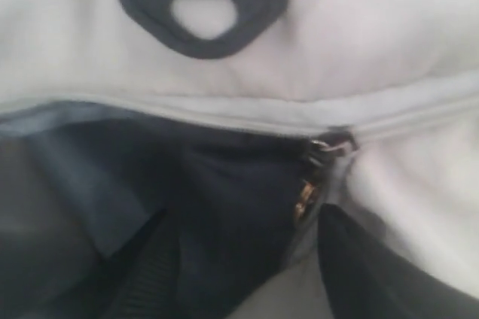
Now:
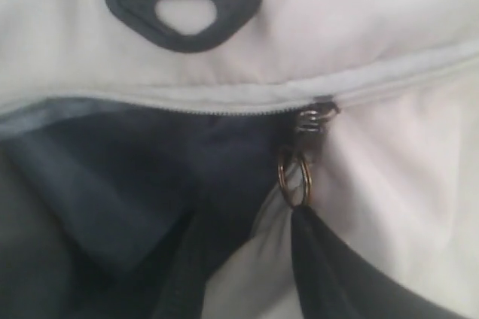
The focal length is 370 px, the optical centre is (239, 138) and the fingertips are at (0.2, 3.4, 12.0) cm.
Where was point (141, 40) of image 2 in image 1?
[155, 43]
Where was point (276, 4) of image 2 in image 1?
[306, 5]
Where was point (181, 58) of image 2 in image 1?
[197, 65]
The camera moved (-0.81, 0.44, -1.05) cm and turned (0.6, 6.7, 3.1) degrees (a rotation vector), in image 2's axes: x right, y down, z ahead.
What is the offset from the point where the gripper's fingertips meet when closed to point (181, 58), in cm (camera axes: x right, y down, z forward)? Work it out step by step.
Match in image 1: (197, 65)
Lens distortion: small
With the camera's turn undone = (197, 65) rotated by (-0.6, -6.7, -3.1) degrees = (149, 71)
Disparity in x = 149 − 181 = -32 px
Pixels from centre = 149 − 239 = -90 px
Depth = (focal length × move right − pixels from centre × move ahead) ÷ disparity = (370 × (-0.81) − (-90) × (-1.05)) ÷ (-32) = (-299.7 − 94.5) ÷ (-32) = -394.2 ÷ (-32) = 12.3 cm
Right of the camera = (x − centre x) × depth ÷ focal length = (181 − 239) × 12.3 ÷ 370 = -1.9 cm
Down from the camera = (y − centre y) × depth ÷ focal length = (58 − 138) × 12.3 ÷ 370 = -2.7 cm
From the fingertips = (right, down, depth) − fingertips = (-1.9, -2.7, 12.3) − (0.2, 3.4, 12.0) = (-2.1, -6.1, 0.3) cm
Between the fingers? no
